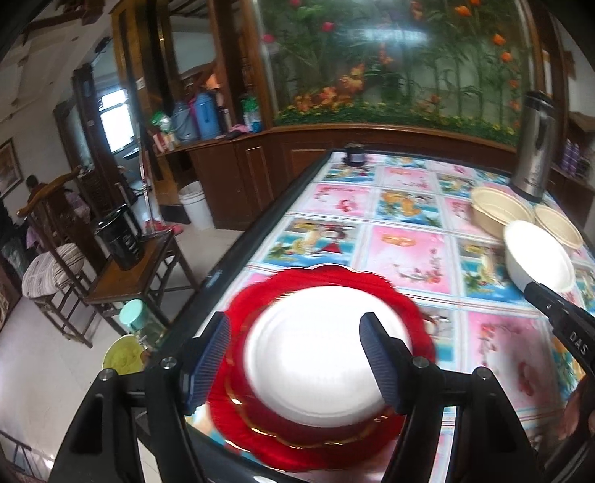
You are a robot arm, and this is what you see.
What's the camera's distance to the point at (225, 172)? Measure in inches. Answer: ~59.8 in
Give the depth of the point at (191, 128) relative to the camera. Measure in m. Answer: ~1.457 m
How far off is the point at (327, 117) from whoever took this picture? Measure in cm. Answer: ~126.4 cm
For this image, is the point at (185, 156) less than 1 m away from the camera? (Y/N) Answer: N
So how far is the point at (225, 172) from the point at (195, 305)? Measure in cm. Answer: ~140.2 cm
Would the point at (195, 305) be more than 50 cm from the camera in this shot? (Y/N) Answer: N
